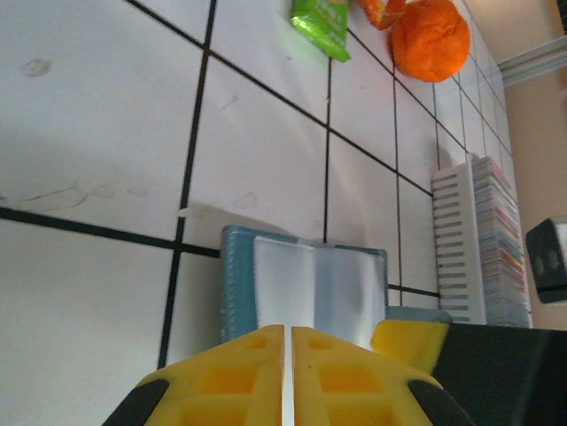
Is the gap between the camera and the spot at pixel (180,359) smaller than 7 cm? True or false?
false
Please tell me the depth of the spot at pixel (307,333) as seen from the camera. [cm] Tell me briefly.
Roughly 8.4 cm from the viewpoint.
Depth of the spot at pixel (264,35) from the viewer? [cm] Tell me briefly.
Depth: 20.7 cm.
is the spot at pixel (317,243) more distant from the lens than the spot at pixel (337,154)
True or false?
false
